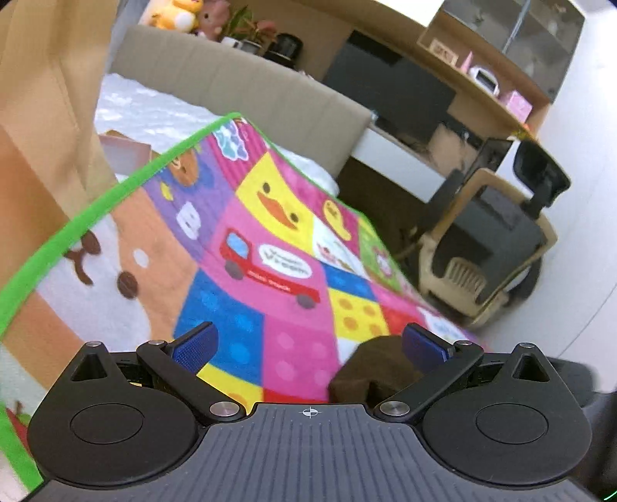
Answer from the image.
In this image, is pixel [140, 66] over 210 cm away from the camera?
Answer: no
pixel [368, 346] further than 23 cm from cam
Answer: yes
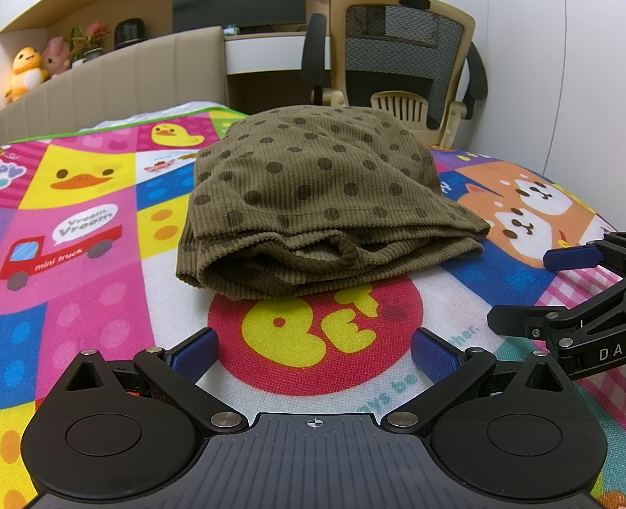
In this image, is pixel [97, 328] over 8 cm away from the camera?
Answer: yes
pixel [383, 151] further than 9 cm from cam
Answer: yes
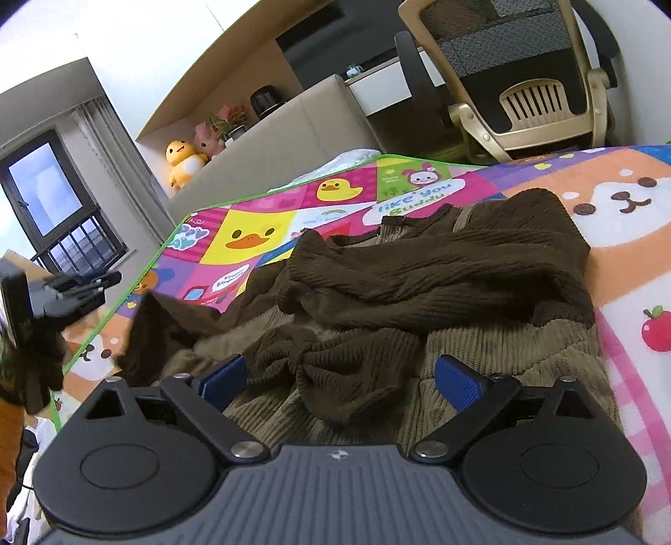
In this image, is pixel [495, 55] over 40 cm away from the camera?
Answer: yes
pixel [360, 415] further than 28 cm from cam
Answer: no
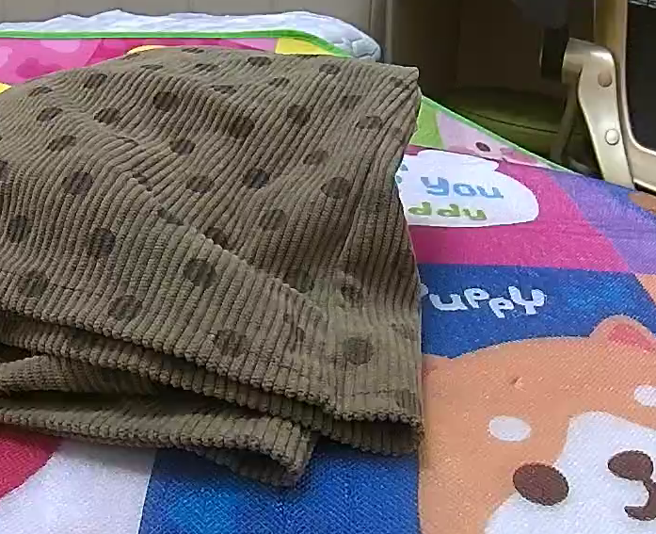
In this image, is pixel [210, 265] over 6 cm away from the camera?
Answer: yes
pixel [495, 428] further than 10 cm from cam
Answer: yes
